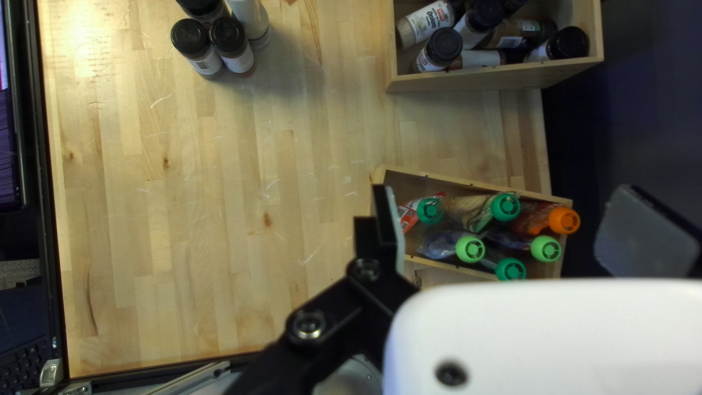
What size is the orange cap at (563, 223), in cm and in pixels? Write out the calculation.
Real size ~ 3.2 cm
Endpoints: (563, 207), (563, 234)
Size in the image = 234 - 207 = 27 px
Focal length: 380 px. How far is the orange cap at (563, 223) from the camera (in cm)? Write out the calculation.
Distance from the camera = focal length * real size / size in the image = 380 * 3.2 / 27 = 45.0 cm
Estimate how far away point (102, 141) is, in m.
0.571
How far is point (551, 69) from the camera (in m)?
0.525
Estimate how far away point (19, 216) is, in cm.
56.1
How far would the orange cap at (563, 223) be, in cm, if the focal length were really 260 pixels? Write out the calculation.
Distance from the camera = focal length * real size / size in the image = 260 * 3.2 / 27 = 30.8 cm
